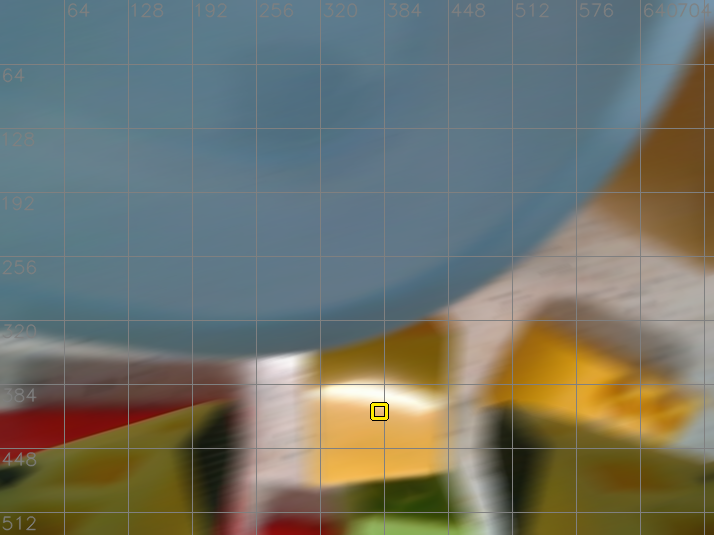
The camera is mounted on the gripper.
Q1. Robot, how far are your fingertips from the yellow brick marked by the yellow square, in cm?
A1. approx 0.5 centimeters

